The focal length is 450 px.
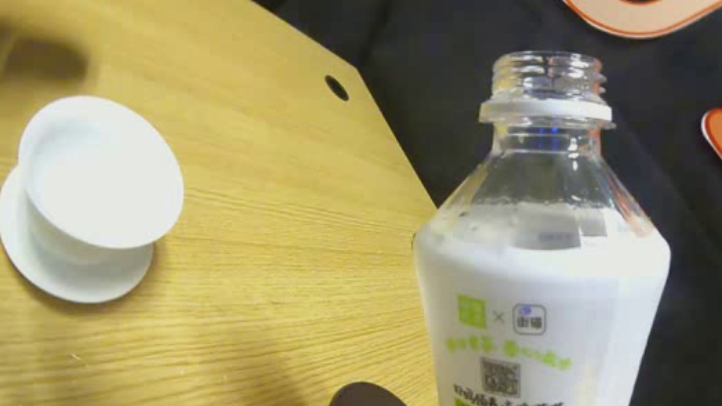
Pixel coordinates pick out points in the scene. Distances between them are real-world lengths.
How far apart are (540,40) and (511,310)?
0.577m

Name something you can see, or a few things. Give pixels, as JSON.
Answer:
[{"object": "water bottle", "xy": [540, 326]}]

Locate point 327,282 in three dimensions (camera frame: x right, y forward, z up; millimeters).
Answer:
(-30, 370, -74)

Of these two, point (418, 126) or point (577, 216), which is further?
point (418, 126)

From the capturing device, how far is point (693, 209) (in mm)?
381

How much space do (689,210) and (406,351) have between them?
1.160 ft

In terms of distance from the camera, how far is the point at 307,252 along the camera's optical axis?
381 millimetres

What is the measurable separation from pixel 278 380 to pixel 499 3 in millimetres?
610

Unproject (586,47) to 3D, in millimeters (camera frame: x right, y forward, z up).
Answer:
(274, 494, 245)

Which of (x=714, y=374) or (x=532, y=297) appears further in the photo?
(x=714, y=374)

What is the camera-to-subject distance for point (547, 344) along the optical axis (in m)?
0.072

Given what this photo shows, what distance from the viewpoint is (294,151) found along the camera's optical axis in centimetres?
48.0

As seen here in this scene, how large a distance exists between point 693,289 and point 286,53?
655 mm

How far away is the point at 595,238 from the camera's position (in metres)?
0.072

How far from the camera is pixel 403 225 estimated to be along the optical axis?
21.12 inches

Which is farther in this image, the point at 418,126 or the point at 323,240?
the point at 418,126

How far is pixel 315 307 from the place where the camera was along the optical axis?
33.7cm

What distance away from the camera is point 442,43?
2.020 ft
